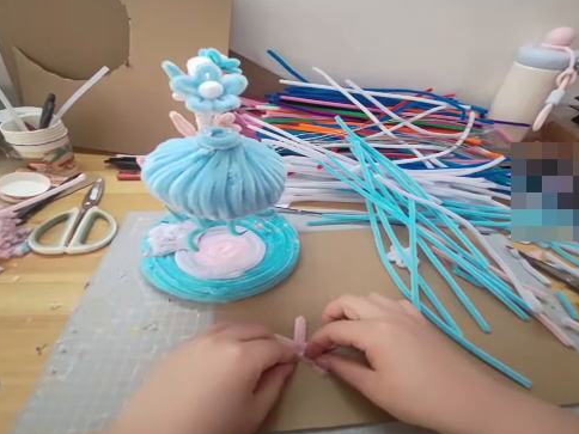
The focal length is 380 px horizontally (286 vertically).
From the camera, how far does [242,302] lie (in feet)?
1.19

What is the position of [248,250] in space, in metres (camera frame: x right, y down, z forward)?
(-0.041, 0.043, 0.380)

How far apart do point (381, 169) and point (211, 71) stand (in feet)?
0.95

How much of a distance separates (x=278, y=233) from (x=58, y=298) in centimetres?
22.3

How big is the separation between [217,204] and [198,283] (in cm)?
14.8

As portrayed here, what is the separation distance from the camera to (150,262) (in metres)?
0.37

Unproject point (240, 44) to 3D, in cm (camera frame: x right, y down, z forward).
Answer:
(-7.1, -32.7, 51.2)

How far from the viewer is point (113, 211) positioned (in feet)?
1.49

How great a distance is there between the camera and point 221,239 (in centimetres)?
39.4

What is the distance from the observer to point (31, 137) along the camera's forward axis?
453 millimetres

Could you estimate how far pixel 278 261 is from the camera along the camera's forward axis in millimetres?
373

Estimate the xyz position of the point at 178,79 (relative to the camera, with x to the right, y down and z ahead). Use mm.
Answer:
(-61, -99, 196)

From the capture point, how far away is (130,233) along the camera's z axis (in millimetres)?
430

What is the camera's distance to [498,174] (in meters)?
0.49

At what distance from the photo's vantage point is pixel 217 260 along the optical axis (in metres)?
0.36

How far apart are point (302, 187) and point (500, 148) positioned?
369mm

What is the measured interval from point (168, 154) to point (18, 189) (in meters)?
0.33
